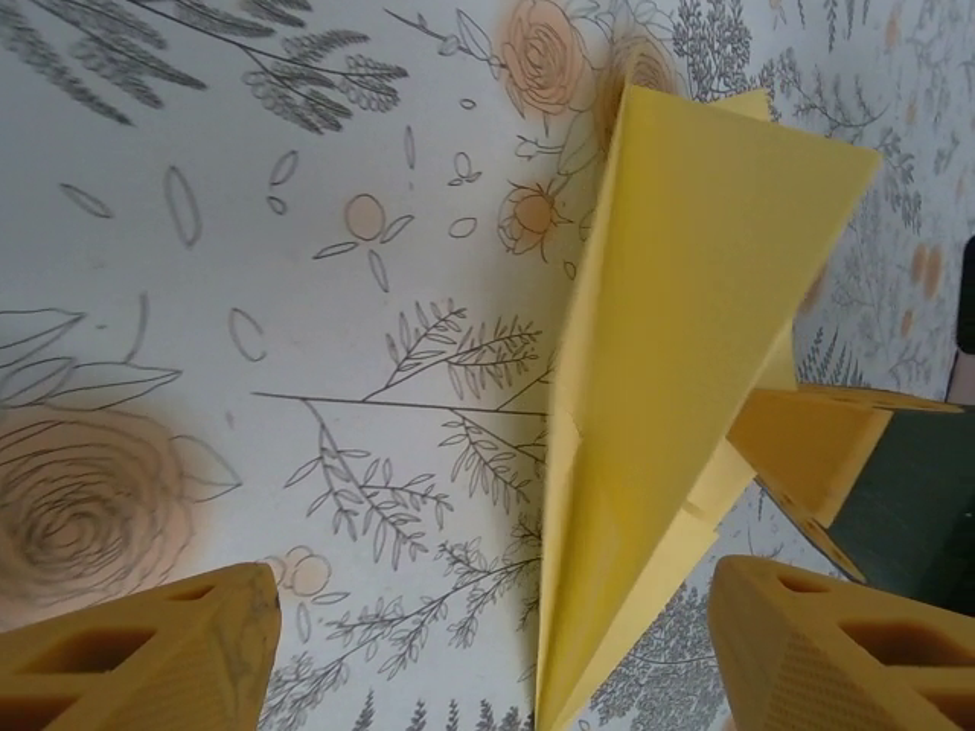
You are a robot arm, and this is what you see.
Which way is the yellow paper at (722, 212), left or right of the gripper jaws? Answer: Right.
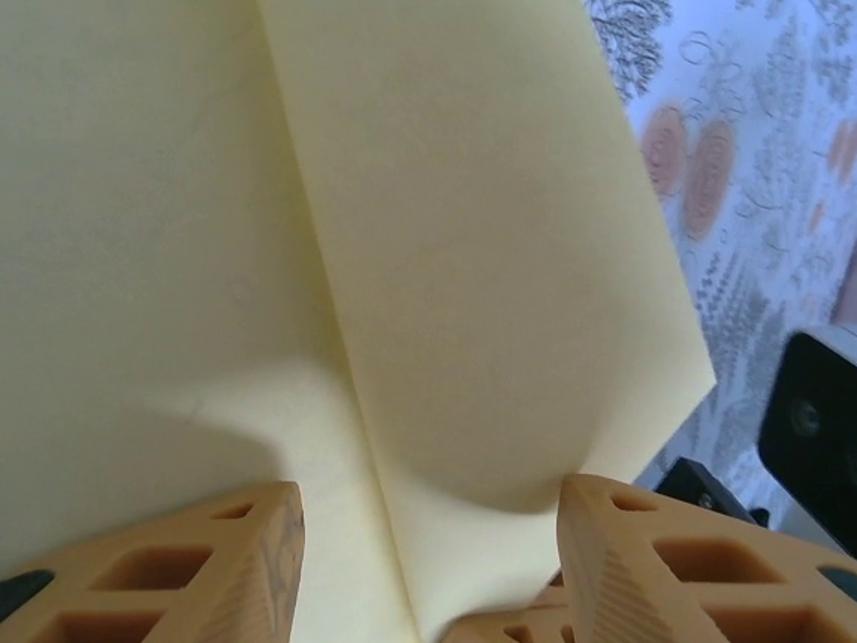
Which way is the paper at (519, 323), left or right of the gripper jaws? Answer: Right.
